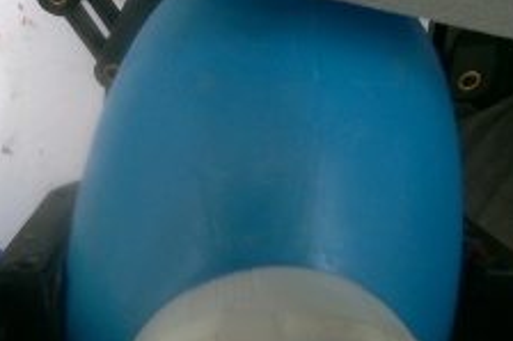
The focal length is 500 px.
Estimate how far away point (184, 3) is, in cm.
7.9
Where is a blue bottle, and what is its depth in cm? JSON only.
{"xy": [273, 154], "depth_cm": 6.8}
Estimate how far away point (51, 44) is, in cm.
33.3
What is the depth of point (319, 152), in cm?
6.8
